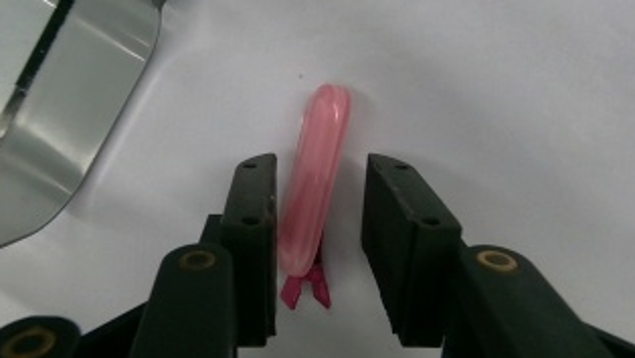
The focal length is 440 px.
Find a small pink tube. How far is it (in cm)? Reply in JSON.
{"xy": [328, 110], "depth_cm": 10.6}
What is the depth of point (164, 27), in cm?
11.1
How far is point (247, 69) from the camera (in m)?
0.11
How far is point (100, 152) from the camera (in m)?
0.11
